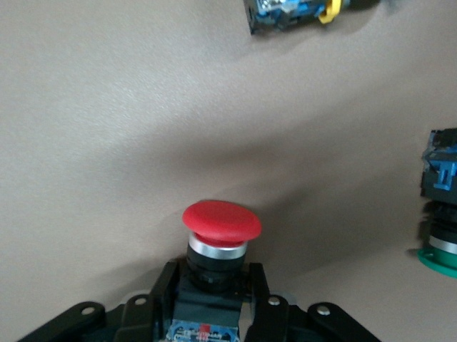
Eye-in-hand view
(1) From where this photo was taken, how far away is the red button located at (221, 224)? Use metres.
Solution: 0.136 m
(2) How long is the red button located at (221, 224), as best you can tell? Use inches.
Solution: 1.5 in
